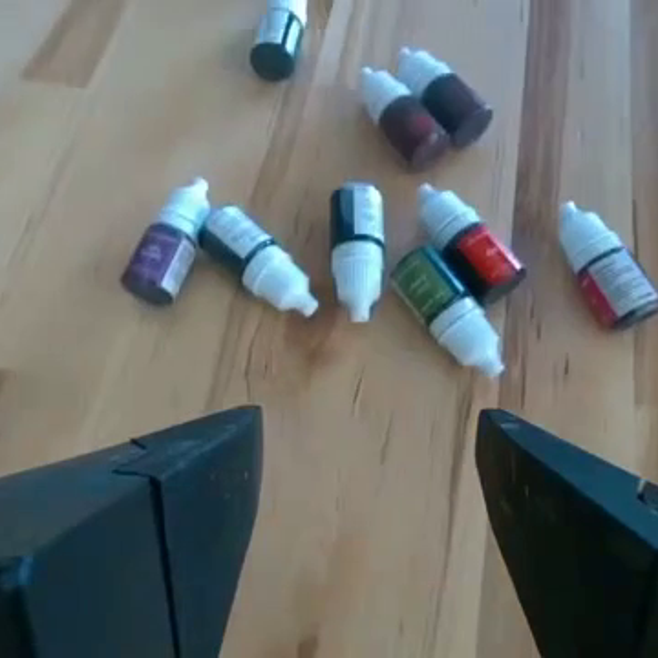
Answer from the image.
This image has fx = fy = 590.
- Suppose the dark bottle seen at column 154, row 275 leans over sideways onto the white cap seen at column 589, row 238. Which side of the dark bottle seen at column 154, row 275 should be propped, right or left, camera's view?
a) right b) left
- a) right
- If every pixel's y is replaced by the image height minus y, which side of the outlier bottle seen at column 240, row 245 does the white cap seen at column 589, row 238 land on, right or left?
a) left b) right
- b) right
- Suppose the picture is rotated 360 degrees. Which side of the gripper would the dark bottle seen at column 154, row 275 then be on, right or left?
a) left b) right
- a) left
